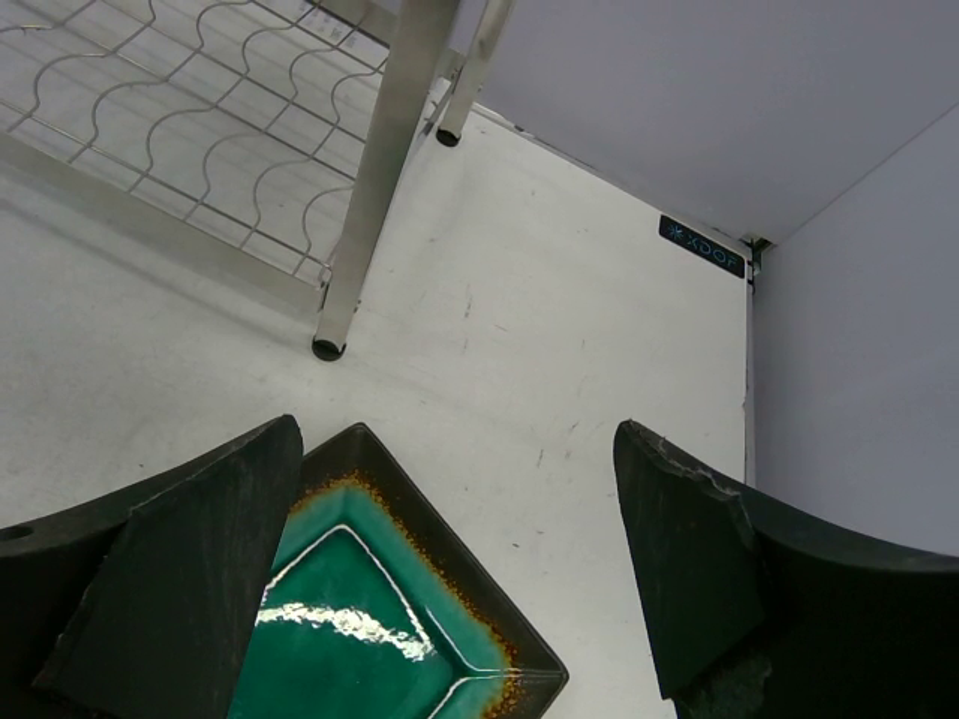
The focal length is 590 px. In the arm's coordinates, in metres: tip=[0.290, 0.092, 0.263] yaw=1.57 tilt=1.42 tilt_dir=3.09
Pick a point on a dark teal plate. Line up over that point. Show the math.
Dark teal plate: pixel (384, 622)
Spot straight below the gripper: (331, 587)
Offset right in the picture ≈ 0.033 m
Offset up in the picture ≈ -0.018 m
Picture right, in the arm's axes = (cos(yaw), sin(yaw)) = (cos(1.57), sin(1.57)) = (0.001, 1.000)
Picture up, in the arm's axes = (-sin(yaw), cos(yaw)) = (-1.000, 0.001)
Move = offset right × picture right + offset up × picture up = 0.033 × (0.001, 1.000) + (-0.018) × (-1.000, 0.001) = (0.018, 0.033) m
New position = tip + move = (0.290, 0.092) + (0.018, 0.033) = (0.308, 0.125) m
Length of the move = √(0.018² + 0.033²) = 0.038 m
Lined up before moving (within 0.02 m)? 0.038 ≥ 0.02, so no
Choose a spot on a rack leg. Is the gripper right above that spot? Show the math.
Rack leg: pixel (424, 26)
Spot straight below the gripper: (331, 587)
Offset right in the picture ≈ -0.019 m (measured in the arm's xy plane; from this camera angle, the point appears right of the landing spot)
Offset up in the picture ≈ 0.151 m
Picture right, in the arm's axes = (cos(yaw), sin(yaw)) = (cos(1.57), sin(1.57)) = (0.001, 1.000)
Picture up, in the arm's axes = (-sin(yaw), cos(yaw)) = (-1.000, 0.001)
Move = offset right × picture right + offset up × picture up = -0.019 × (0.001, 1.000) + 0.151 × (-1.000, 0.001) = (-0.151, -0.019) m
New position = tip + move = (0.290, 0.092) + (-0.151, -0.019) = (0.139, 0.073) m
Length of the move = √((-0.151)² + (-0.019)²) = 0.152 m
Lined up (within 0.02 m)? 0.152 ≥ 0.02, so no
